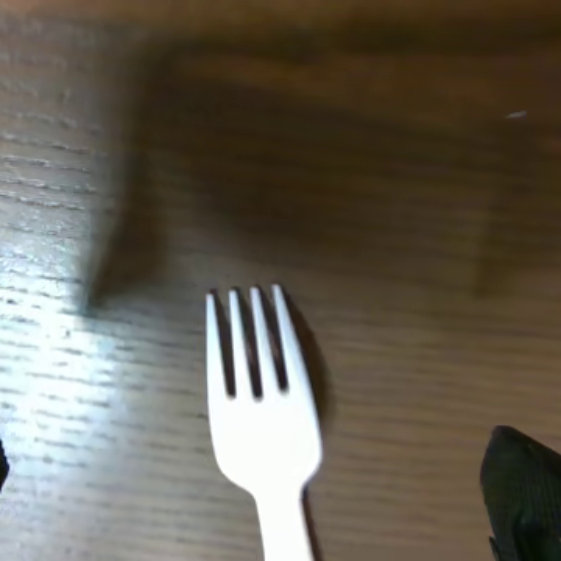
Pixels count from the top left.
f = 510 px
Q: Tell me the distance between the camera and the white plastic fork at x=262, y=427. Give it in centimeters.
A: 12
